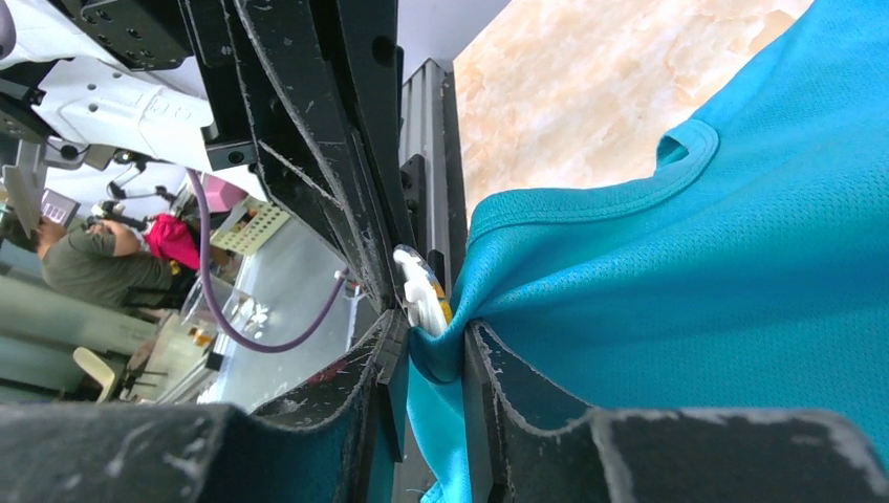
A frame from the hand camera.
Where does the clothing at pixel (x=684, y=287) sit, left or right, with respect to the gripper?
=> right
